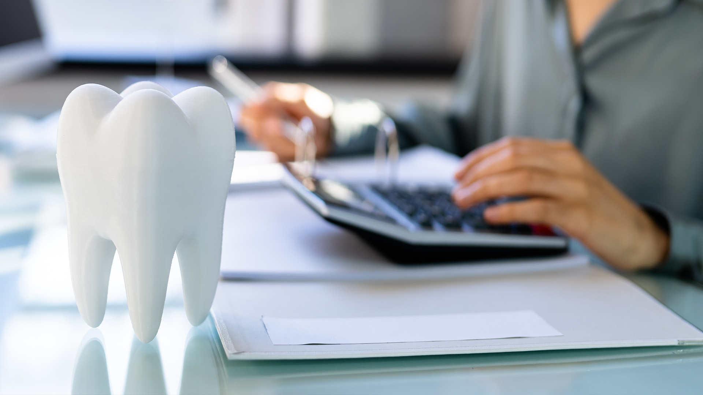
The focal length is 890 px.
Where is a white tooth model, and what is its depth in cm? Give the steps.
Pixel: (145, 195)
Endpoints: (145, 81), (145, 341)
Size in pixels = 341 - 81 = 260 px
Real size ≈ 16.0 cm
Depth = focal length * real size / size in pixels = 890 * 16.0 / 260 = 54.8 cm
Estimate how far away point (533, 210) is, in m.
0.785
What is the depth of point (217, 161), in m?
0.558
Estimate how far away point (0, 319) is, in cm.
61.8
